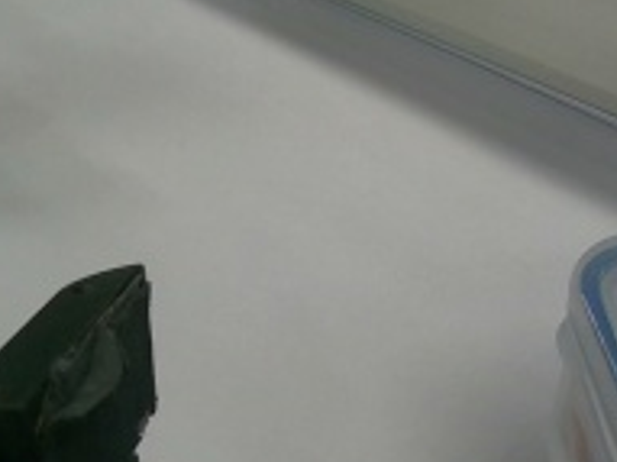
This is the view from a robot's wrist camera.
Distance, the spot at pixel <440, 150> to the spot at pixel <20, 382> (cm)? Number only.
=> 25.7
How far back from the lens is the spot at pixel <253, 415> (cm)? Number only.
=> 22.9
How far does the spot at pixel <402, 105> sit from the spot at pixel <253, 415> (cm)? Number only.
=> 16.7
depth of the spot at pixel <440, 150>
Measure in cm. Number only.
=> 30.5
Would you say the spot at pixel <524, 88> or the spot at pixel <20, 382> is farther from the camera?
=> spot at pixel <524, 88>
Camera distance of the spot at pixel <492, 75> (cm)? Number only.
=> 33.7
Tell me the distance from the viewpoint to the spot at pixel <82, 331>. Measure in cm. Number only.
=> 7.9
